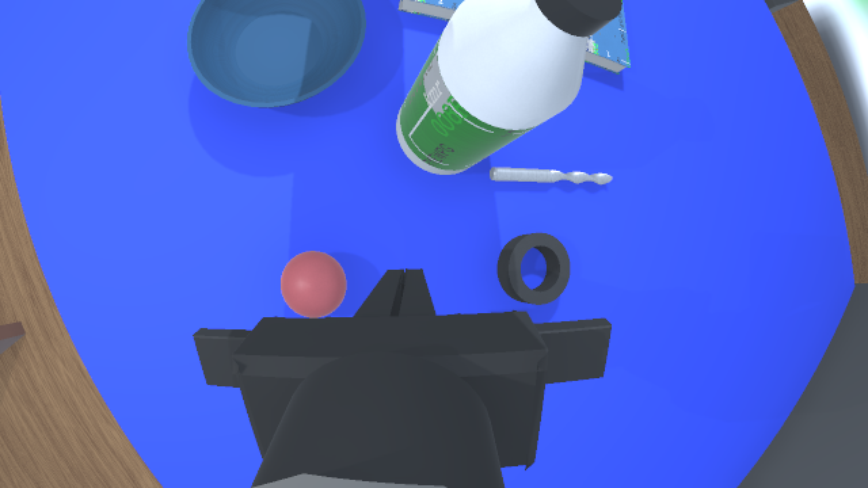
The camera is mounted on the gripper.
**Question:** please estimate depth for the drill bit near (544,175)
(a) 89.7 centimetres (b) 29.2 centimetres (c) 51.2 centimetres (d) 157.3 centimetres
**Answer:** b

**Question:** Determine the axial distance between the fingertips and pixel (206,114).
(a) 20.3 centimetres (b) 13.9 centimetres (c) 6.6 centimetres (d) 9.6 centimetres
**Answer:** d

**Question:** How far must the fingertips go to be at the roll of tape near (552,274)?
(a) 7.3 centimetres (b) 15.4 centimetres
**Answer:** b

